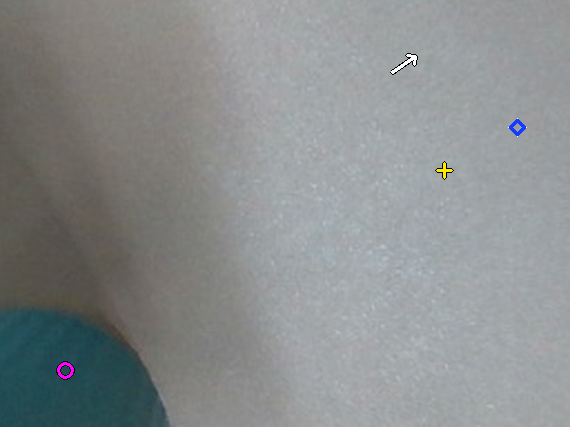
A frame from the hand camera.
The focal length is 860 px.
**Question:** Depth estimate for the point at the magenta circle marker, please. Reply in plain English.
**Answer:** The camera is separated from the point at the magenta circle marker by 17 cm.

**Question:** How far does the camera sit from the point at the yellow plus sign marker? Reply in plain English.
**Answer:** Measured from the camera, the point at the yellow plus sign marker is 22 cm away.

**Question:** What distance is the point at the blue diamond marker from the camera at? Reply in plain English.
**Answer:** The scene depth at the point at the blue diamond marker is 22 cm.

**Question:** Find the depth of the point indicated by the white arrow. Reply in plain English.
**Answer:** The camera sees the point indicated by the white arrow at a depth of 21 cm.

